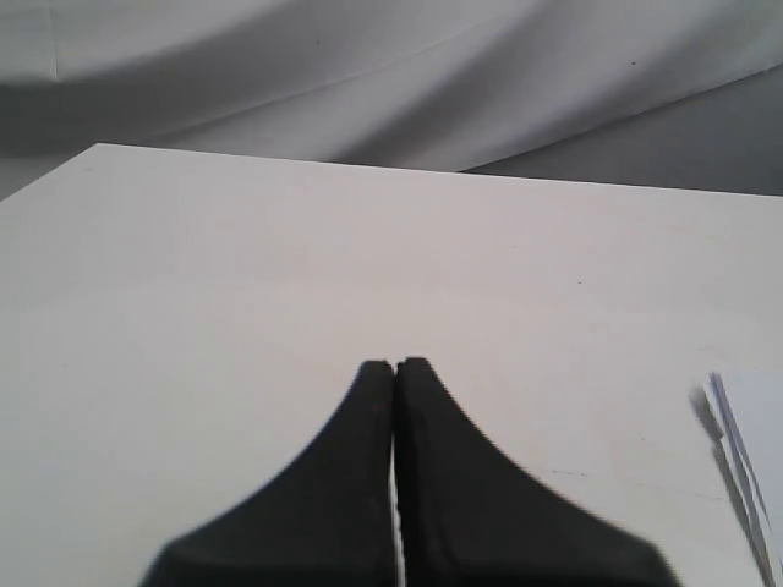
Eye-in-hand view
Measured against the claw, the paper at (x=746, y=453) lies right.
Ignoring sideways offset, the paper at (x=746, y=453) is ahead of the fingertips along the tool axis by 175 mm.
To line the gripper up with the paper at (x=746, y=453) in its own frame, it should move 194 mm right and 141 mm down.
